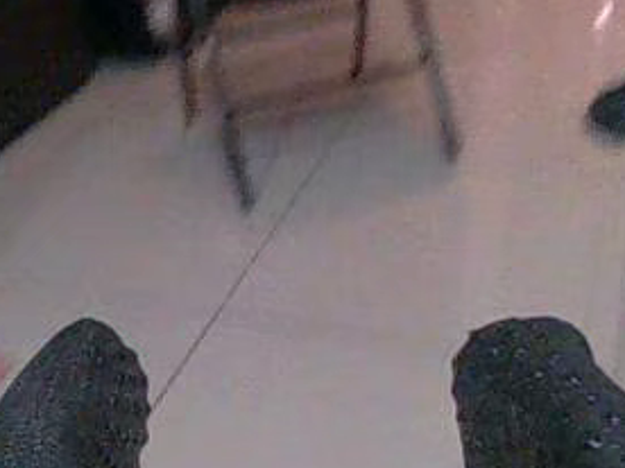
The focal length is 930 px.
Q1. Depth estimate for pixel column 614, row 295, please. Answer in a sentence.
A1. Judging by eye, pixel column 614, row 295 is 124.5cm from the camera.

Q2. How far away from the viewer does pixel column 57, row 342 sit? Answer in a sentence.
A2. Seen from the camera, pixel column 57, row 342 lies at a depth of 10.0cm.

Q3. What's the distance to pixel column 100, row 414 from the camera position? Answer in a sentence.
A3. From the viewpoint of this photo, pixel column 100, row 414 is 7.9cm away.

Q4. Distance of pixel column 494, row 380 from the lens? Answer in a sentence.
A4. Measured from the camera, pixel column 494, row 380 is 9.0cm away.

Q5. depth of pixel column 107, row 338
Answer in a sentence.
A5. The distance between the lens and pixel column 107, row 338 is 10.6cm.

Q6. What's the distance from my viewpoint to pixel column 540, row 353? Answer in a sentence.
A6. Pixel column 540, row 353 appears at a camera distance of 8.9cm.

